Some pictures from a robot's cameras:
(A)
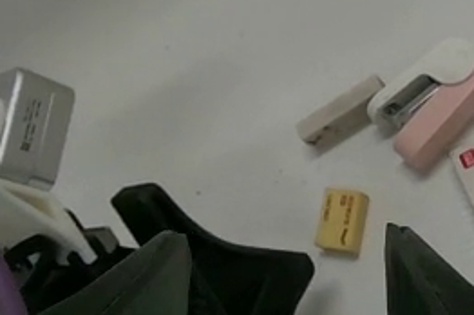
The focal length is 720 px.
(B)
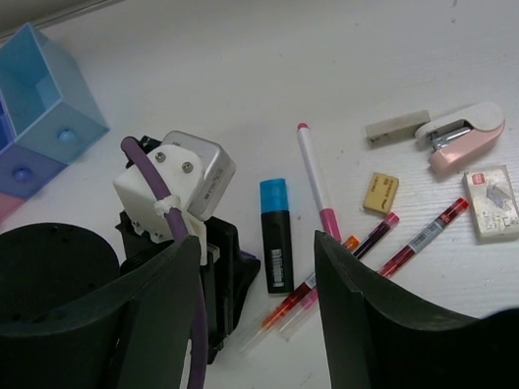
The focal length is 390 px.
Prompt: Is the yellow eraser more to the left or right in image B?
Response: Right

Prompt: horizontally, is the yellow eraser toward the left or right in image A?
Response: Right

